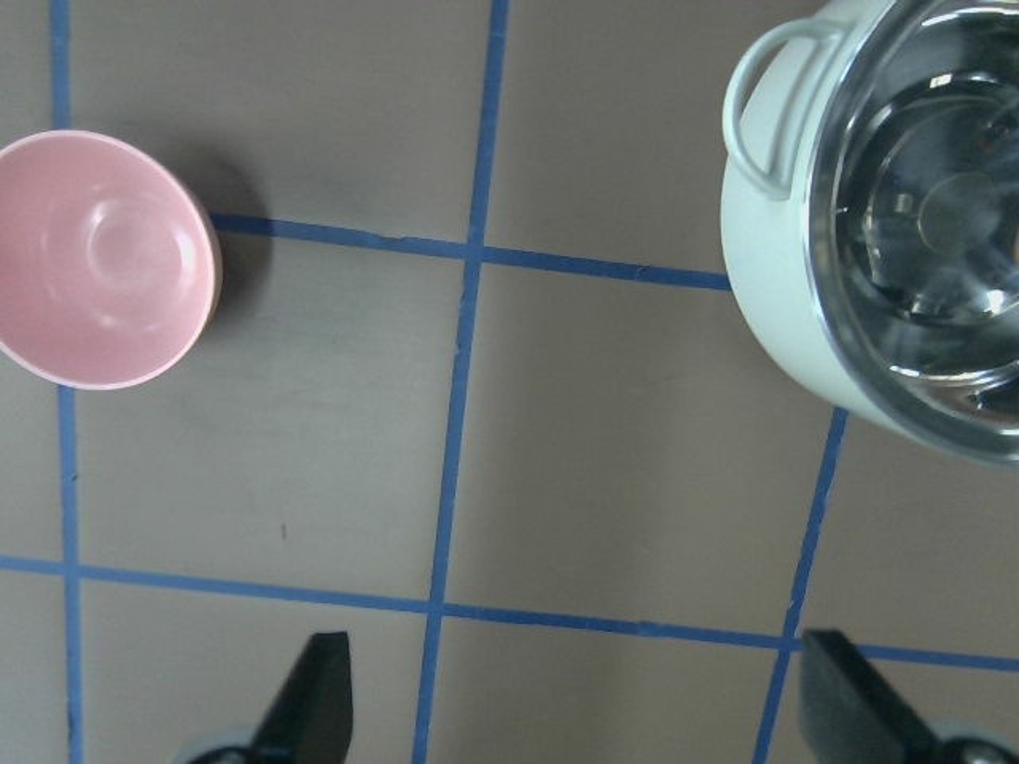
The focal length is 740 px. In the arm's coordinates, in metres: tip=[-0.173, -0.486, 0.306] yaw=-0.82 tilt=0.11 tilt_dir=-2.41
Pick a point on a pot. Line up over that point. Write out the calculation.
Pot: at (871, 183)
Going straight down, the gripper lands at: (534, 370)
Gap right in the image ≈ 0.177 m
Gap up in the image ≈ 0.109 m
Image right, in the arm's axes = (cos(yaw), sin(yaw)) = (cos(-0.82), sin(-0.82)) = (0.682, -0.731)
Image up, in the arm's axes = (-sin(yaw), cos(yaw)) = (0.731, 0.682)
Move = gap right · image right + gap up · image up = 0.177 · (0.682, -0.731) + 0.109 · (0.731, 0.682) = (0.200, -0.055) m
Goal = tip + move = (-0.173, -0.486) + (0.200, -0.055) = (0.027, -0.541) m
Distance to move = √(0.200² + (-0.055)²) = 0.207 m
Lined up already (within 0.02 m)? 0.207 ≥ 0.02, so no
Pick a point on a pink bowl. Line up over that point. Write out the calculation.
Pink bowl: at (107, 242)
Going straight down, the gripper lands at: (534, 370)
Gap right in the image ≈ -0.245 m
Gap up in the image ≈ 0.081 m
Image right, in the arm's axes = (cos(yaw), sin(yaw)) = (cos(-0.82), sin(-0.82)) = (0.682, -0.731)
Image up, in the arm's axes = (-sin(yaw), cos(yaw)) = (0.731, 0.682)
Move = gap right · image right + gap up · image up = -0.245 · (0.682, -0.731) + 0.081 · (0.731, 0.682) = (-0.108, 0.234) m
Goal = tip + move = (-0.173, -0.486) + (-0.108, 0.234) = (-0.281, -0.252) m
Distance to move = √((-0.108)² + 0.234²) = 0.258 m
Lined up already (within 0.02 m)? 0.258 ≥ 0.02, so no
